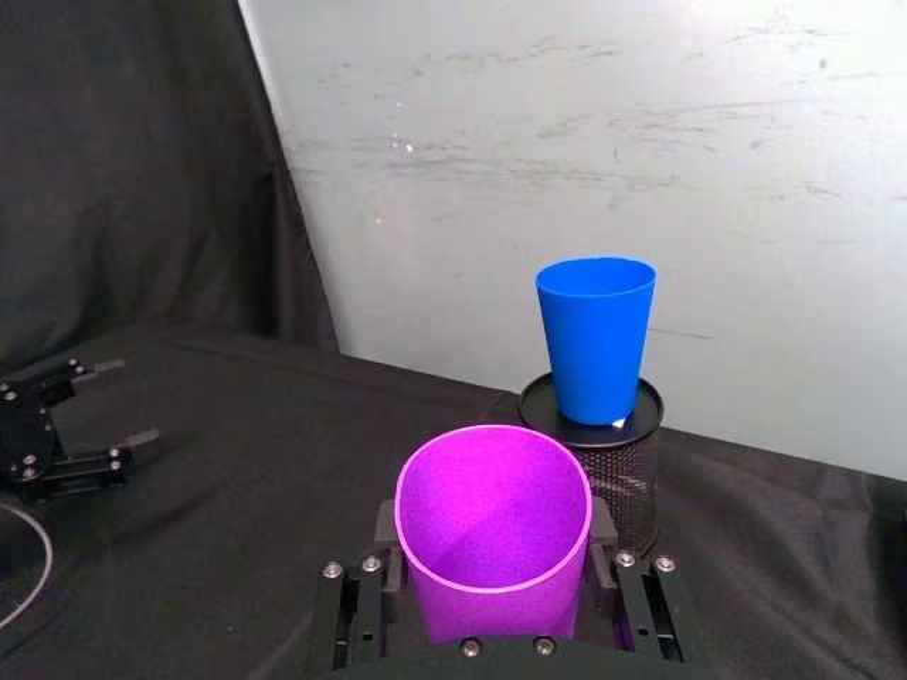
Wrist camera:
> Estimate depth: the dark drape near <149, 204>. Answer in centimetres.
In this image, the depth of the dark drape near <149, 204> is roughly 77.1 cm.
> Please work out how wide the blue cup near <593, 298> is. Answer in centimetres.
A grasp on the blue cup near <593, 298> requires a jaw opening of about 5.0 cm.
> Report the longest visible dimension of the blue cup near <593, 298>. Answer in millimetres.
The estimated length of the blue cup near <593, 298> is 96 mm.
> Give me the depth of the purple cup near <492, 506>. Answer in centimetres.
In camera coordinates, the purple cup near <492, 506> has a depth of 17.5 cm.
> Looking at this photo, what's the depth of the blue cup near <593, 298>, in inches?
Looking through the camera, the blue cup near <593, 298> is about 10.8 in away.
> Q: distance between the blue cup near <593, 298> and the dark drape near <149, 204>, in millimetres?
A straight line from the blue cup near <593, 298> to the dark drape near <149, 204> would be 719 mm long.
